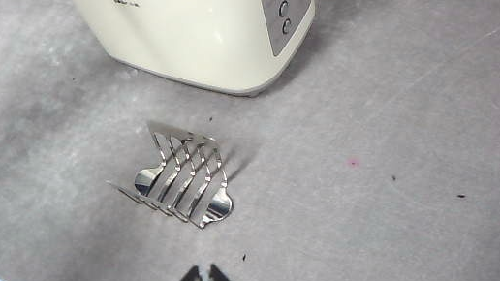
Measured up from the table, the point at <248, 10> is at 11 centimeters.
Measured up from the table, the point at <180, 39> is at 9 centimeters.
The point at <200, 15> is 12 centimeters above the table.
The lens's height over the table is 36 centimeters.
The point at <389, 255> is 0 centimeters above the table.
